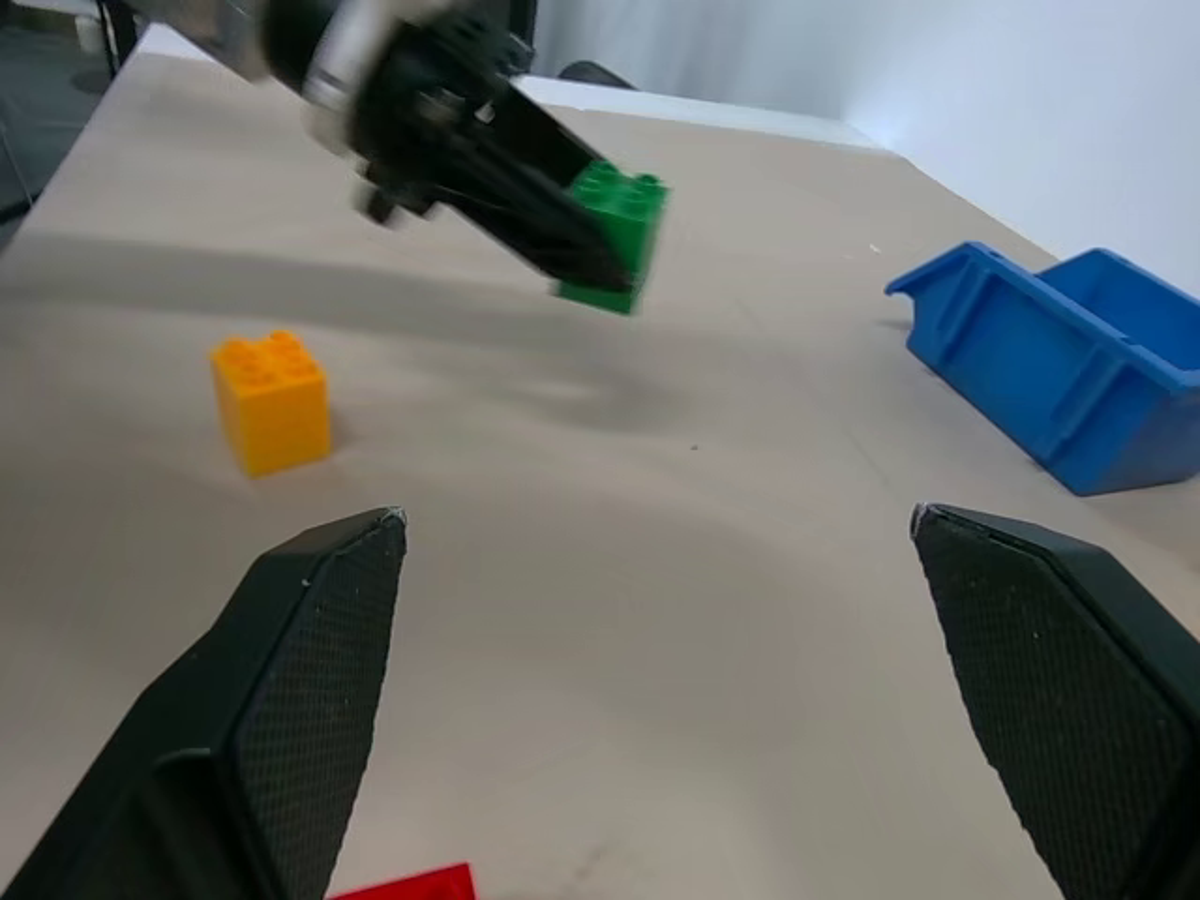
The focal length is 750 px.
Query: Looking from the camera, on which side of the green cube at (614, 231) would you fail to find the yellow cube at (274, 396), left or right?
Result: Right.
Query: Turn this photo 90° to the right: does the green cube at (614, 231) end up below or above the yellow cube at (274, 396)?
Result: Below.
